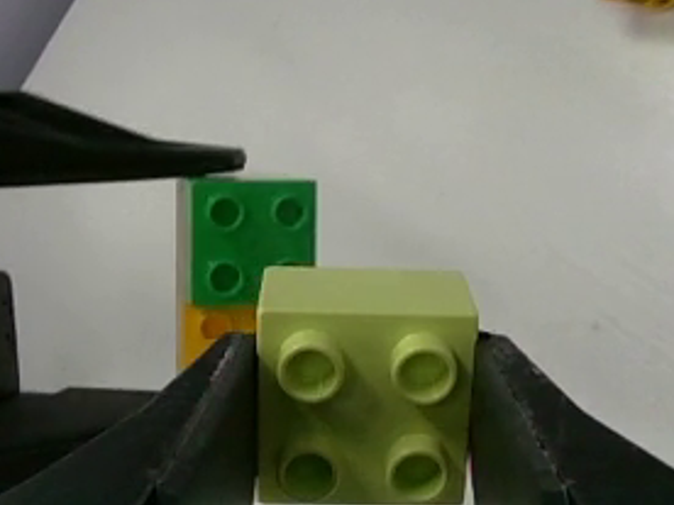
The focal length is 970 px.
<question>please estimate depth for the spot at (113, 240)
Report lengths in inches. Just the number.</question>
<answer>24.3</answer>
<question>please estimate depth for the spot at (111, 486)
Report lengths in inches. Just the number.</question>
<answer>3.5</answer>
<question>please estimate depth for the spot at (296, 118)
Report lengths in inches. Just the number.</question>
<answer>21.4</answer>
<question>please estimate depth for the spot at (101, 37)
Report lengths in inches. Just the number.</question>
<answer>27.3</answer>
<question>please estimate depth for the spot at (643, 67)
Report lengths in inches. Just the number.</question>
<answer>16.3</answer>
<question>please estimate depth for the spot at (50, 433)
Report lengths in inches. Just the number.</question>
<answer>9.8</answer>
